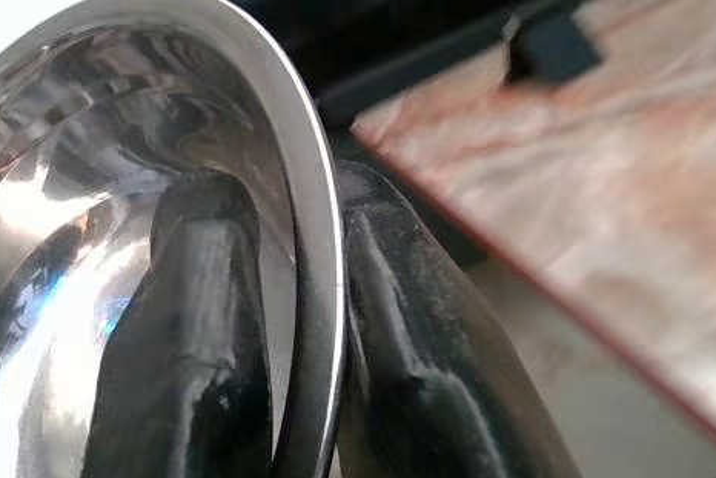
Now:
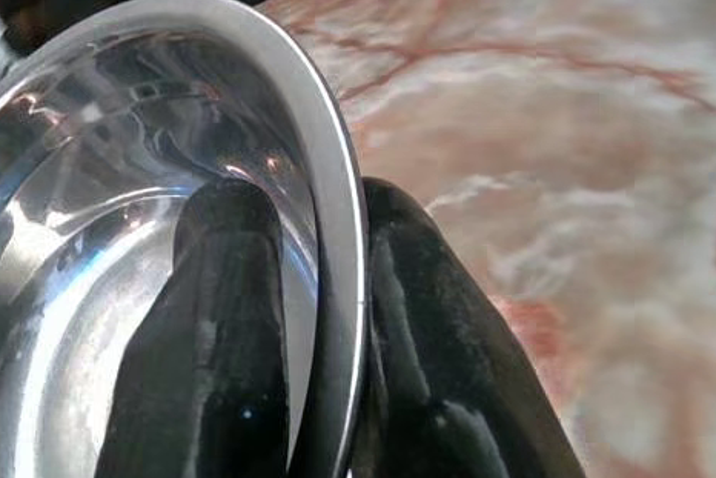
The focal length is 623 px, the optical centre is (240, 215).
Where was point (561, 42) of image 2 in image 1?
hidden
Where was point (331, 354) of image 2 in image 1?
on the gripper
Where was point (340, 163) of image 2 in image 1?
moved
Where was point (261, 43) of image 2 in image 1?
moved
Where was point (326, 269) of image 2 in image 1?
on the gripper
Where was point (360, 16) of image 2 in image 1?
hidden
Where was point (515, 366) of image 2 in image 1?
on the gripper
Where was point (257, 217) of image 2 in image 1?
on the gripper
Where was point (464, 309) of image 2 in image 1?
on the gripper
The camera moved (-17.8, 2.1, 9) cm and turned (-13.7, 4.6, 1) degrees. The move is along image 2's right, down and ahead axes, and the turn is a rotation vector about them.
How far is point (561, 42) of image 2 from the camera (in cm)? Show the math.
In image 1: hidden, so can't triangulate
Depth ≈ 43.5 cm
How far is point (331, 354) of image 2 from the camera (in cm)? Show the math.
In image 1: it moves with the camera, so can't triangulate
Depth ≈ 6.7 cm
